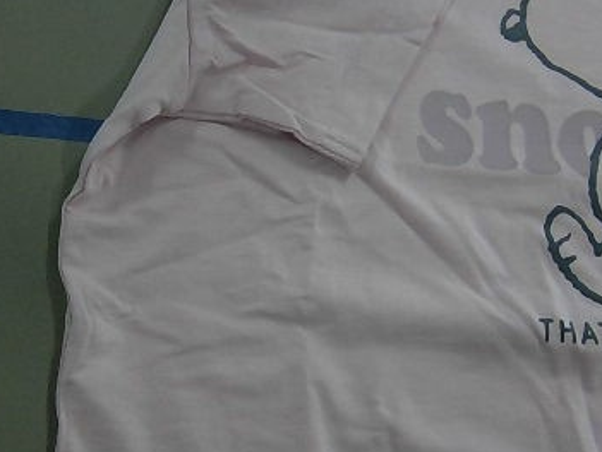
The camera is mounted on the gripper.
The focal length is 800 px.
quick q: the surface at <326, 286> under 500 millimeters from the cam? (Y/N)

Y

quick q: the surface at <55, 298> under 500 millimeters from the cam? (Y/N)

Y

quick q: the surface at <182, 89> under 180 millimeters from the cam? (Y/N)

N

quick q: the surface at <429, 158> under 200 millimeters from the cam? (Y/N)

N

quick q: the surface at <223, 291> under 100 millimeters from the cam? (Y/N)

N

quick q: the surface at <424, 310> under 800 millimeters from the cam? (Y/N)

Y

